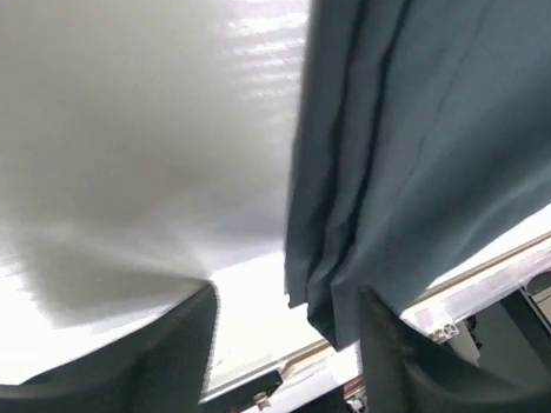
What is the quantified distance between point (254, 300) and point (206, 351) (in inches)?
2.07

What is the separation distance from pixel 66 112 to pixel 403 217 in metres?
0.12

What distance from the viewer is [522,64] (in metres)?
0.11

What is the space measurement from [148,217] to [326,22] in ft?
0.17

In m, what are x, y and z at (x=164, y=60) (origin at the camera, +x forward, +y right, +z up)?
(0.068, -0.016, 0.021)

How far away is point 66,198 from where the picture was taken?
0.270 feet

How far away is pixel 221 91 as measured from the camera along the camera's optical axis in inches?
3.07

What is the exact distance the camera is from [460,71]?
0.10 metres

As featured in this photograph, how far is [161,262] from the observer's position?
0.12 metres

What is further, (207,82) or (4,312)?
(4,312)

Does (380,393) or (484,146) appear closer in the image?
(380,393)

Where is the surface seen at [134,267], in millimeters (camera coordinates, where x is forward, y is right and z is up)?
(114, -34, -15)

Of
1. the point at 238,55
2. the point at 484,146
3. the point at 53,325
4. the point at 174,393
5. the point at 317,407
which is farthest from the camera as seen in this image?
the point at 317,407

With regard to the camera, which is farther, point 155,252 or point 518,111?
point 518,111

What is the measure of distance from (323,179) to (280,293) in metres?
0.08

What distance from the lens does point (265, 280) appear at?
16.5cm

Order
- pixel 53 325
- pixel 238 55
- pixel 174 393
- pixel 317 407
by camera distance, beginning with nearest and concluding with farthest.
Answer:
1. pixel 238 55
2. pixel 174 393
3. pixel 53 325
4. pixel 317 407

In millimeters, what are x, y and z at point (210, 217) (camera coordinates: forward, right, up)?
(110, -15, -3)

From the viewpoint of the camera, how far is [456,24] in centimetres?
8.9

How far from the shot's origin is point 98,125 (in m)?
0.07

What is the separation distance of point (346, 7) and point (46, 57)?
4.4cm

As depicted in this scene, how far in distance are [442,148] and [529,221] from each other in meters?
0.25

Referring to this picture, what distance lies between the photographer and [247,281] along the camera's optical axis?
158mm
